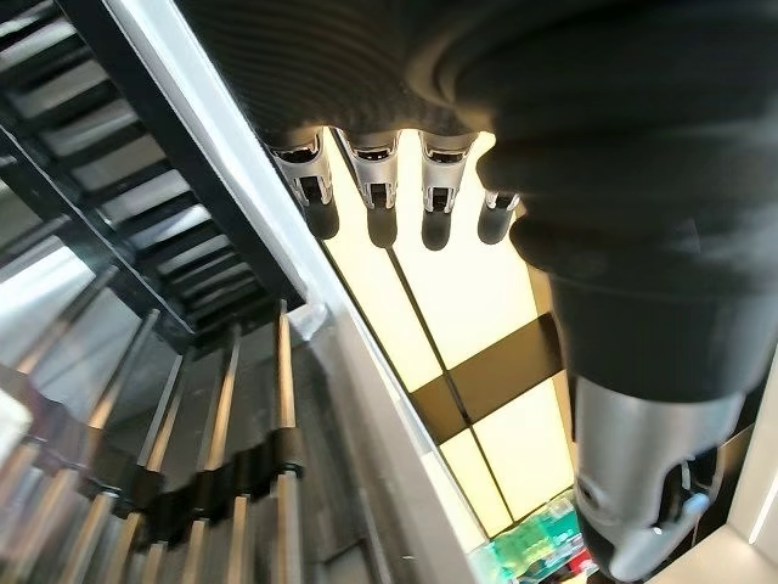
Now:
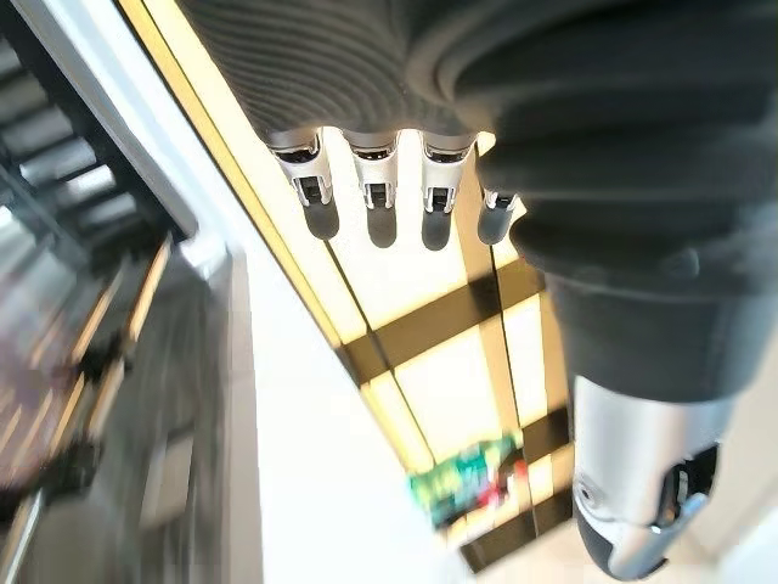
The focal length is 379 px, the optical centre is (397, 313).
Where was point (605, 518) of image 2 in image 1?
on the gripper
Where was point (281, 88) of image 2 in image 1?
on the gripper
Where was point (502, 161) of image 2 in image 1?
on the gripper
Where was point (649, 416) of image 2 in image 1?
on the gripper
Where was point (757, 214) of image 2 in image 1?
on the gripper
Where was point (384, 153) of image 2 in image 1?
on the gripper
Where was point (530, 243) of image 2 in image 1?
on the gripper
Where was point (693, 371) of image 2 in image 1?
on the gripper
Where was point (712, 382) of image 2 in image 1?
on the gripper
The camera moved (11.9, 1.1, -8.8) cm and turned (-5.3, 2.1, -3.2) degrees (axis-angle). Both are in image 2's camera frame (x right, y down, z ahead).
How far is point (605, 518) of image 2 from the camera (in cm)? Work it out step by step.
Match in image 1: it moves with the camera, so can't triangulate
Depth by eye ≈ 10.3 cm
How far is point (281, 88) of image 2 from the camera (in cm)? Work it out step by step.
Match in image 1: it moves with the camera, so can't triangulate
Depth by eye ≈ 8.1 cm
